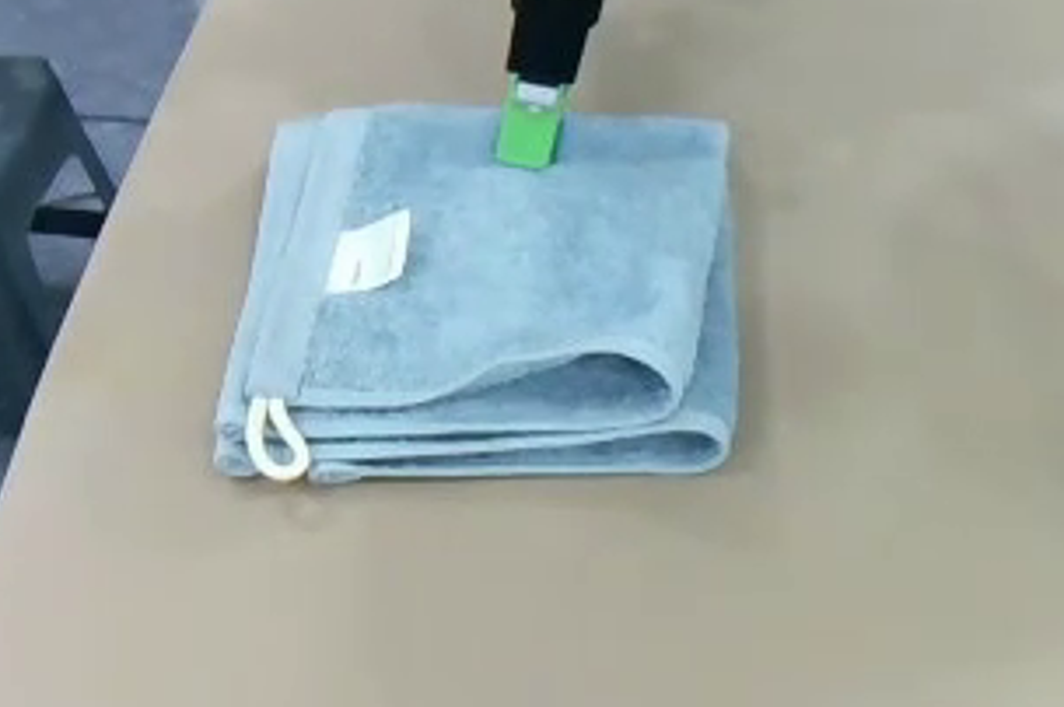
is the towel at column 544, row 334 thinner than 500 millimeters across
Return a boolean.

True

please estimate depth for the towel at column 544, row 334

~448 millimeters

